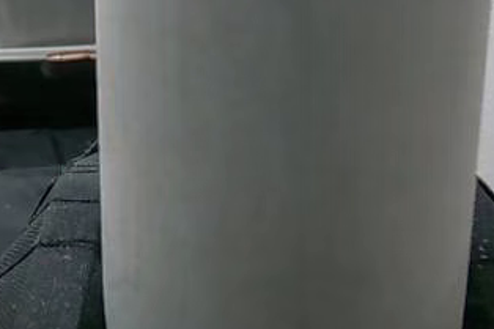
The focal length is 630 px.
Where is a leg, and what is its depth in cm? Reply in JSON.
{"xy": [301, 73], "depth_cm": 5.6}
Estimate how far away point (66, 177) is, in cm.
8.1
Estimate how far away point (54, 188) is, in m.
0.079
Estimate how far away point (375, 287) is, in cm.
5.6
